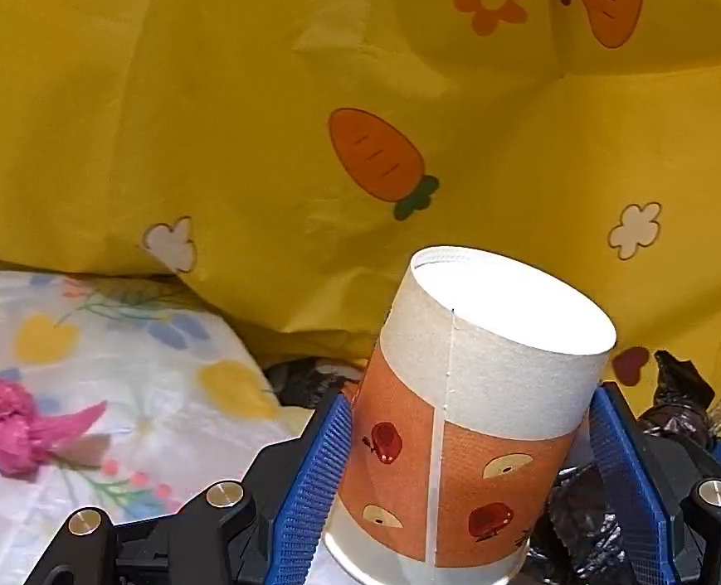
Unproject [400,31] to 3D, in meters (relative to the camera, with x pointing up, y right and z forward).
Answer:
(0.275, 0.032, 0.485)

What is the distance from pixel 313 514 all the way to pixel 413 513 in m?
0.030

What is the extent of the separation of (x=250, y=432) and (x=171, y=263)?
0.170 meters

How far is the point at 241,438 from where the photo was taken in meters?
0.374

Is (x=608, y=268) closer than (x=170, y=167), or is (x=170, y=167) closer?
(x=170, y=167)

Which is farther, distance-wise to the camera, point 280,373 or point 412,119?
point 280,373

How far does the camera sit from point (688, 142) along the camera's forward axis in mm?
432

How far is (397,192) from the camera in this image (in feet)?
1.915

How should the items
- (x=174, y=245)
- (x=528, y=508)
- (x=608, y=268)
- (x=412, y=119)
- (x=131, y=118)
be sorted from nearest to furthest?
1. (x=528, y=508)
2. (x=131, y=118)
3. (x=174, y=245)
4. (x=608, y=268)
5. (x=412, y=119)

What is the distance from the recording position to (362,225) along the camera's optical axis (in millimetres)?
594

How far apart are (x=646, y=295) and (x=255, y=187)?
0.418 meters

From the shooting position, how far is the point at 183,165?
0.407 meters

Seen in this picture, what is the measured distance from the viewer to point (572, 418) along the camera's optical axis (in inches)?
4.01

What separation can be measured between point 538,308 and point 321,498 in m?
0.063

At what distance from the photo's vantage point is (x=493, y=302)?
0.106 metres

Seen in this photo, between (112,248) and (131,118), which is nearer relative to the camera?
(131,118)

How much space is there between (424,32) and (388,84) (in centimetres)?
6.8

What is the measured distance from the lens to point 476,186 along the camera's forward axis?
0.606 m

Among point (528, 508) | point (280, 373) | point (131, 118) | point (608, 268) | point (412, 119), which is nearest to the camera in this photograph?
point (528, 508)

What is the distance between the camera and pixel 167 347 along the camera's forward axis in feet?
1.382

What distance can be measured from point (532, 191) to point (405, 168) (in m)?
0.159

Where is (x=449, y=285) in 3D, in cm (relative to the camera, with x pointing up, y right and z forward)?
(0.2, 1.9, 10.9)

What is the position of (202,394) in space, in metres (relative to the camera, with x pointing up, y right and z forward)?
(-0.082, -0.131, 0.394)
